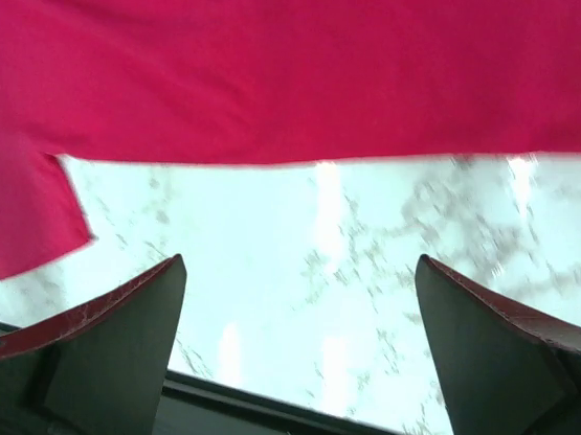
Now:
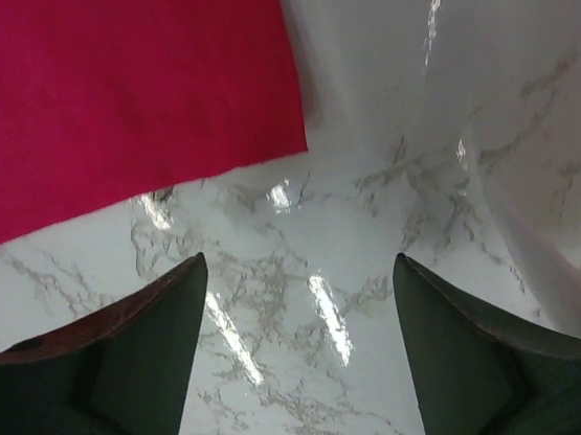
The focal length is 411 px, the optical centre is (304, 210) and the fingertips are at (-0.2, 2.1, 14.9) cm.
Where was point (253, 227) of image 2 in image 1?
[513, 202]
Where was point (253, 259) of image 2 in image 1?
[498, 225]
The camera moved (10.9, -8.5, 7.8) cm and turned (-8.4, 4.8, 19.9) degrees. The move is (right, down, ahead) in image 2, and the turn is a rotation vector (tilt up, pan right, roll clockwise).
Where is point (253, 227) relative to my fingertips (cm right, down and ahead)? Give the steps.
Match in image 1: (513, 202)
Lens distortion: small
Corrected for the turn = (513, 202) rotated by (8.4, -4.8, -19.9) degrees = (452, 79)
Shift in x = 452 - 253 = 199 px
Pixels from centre = 452 - 304 = 148 px
Depth = (focal length * move right - pixels from centre * move ahead) / shift = (411 * 10.9 - 148 * 7.8) / 199 = (4479.9 - 1154.4) / 199 = 3325.5 / 199 = 16.7 cm
Right of the camera = (x - centre x) * depth / focal length = (253 - 304) * 16.7 / 411 = -2.1 cm
Down from the camera = (y - centre y) * depth / focal length = (227 - 210) * 16.7 / 411 = 0.7 cm
From the fingertips = (right, down, depth) - fingertips = (-2.1, 0.7, 16.7) - (-0.2, 2.1, 14.9) = (-1.9, -1.4, 1.8) cm
Between the fingers? no
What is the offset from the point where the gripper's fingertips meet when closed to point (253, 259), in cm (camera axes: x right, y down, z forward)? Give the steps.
Match in image 1: (498, 225)
Lens distortion: small
Corrected for the turn = (498, 225) rotated by (8.4, -4.8, -19.9) degrees = (444, 106)
Shift in x = 444 - 253 = 191 px
Pixels from centre = 444 - 304 = 140 px
Depth = (focal length * move right - pixels from centre * move ahead) / shift = (411 * 10.9 - 140 * 7.8) / 191 = (4479.9 - 1092) / 191 = 3387.9 / 191 = 17.7 cm
Right of the camera = (x - centre x) * depth / focal length = (253 - 304) * 17.7 / 411 = -2.2 cm
Down from the camera = (y - centre y) * depth / focal length = (259 - 210) * 17.7 / 411 = 2.1 cm
From the fingertips = (right, down, depth) - fingertips = (-2.2, 2.1, 17.7) - (-0.2, 2.1, 14.9) = (-2.0, 0.0, 2.8) cm
Between the fingers? no
